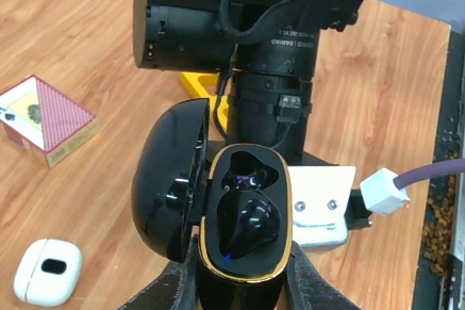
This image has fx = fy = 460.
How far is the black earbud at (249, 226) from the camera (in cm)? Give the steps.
Physical size ≈ 1.5 cm
Edge pixels: (247, 190), (251, 252)
Size in pixels = √((251 - 247)² + (252 - 190)²) = 62 px
Depth = focal length × physical size / size in pixels = 460 × 1.5 / 62 = 11.1 cm
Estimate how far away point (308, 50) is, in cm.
29.4
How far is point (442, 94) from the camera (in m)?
0.602
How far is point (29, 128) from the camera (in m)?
0.431
